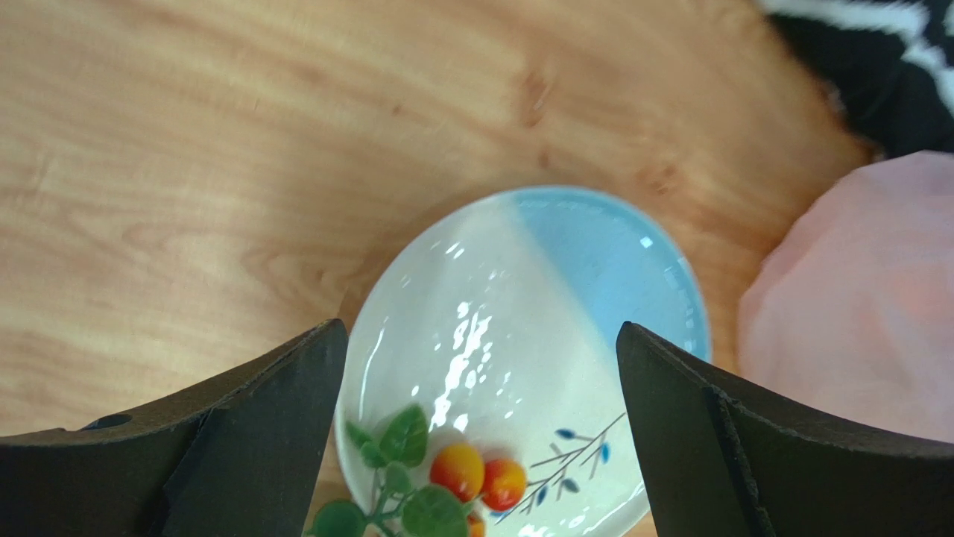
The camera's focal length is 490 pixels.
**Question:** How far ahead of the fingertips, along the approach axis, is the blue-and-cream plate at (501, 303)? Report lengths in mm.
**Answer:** 62 millimetres

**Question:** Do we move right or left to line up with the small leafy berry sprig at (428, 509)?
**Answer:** left

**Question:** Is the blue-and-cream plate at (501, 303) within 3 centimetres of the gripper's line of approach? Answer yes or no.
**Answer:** no

